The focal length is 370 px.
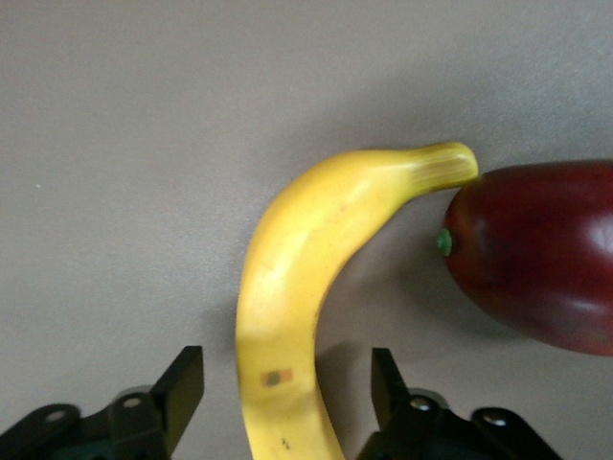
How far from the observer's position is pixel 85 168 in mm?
180

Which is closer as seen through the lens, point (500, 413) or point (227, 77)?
point (500, 413)

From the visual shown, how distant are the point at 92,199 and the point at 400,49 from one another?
0.522 ft

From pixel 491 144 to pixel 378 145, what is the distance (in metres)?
0.046

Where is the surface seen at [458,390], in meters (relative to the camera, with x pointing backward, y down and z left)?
(-0.167, 0.071, -0.067)

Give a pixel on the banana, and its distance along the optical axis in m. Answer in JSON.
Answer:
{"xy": [306, 278], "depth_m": 0.135}

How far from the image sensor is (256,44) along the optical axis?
6.38 inches

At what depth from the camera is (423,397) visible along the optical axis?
112mm

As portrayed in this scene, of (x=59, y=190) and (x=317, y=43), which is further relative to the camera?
(x=59, y=190)

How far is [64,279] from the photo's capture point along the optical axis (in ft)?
0.616

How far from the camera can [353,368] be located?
0.173 metres

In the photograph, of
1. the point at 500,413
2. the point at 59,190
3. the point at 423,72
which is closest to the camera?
the point at 500,413

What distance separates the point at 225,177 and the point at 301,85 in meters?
0.053

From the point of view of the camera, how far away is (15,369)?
19.8 cm

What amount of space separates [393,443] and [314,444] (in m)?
0.068

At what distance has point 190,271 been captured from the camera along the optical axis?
7.01 inches

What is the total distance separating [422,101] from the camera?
155mm

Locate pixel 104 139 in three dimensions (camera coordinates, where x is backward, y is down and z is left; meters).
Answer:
(-0.177, -0.045, 0.098)
